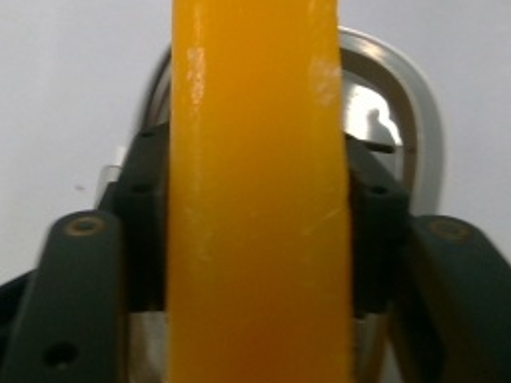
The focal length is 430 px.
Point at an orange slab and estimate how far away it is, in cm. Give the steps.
Position in the image: (254, 192)
Endpoints: (170, 171), (346, 171)
Size in the image = 346 - 170 = 176 px
Physical size ≈ 3.1 cm
Distance from the camera = focal length · physical size / size in the image = 430 · 3.1 / 176 = 7.6 cm
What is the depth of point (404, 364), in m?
0.075
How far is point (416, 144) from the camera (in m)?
0.169
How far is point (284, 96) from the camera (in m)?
0.078
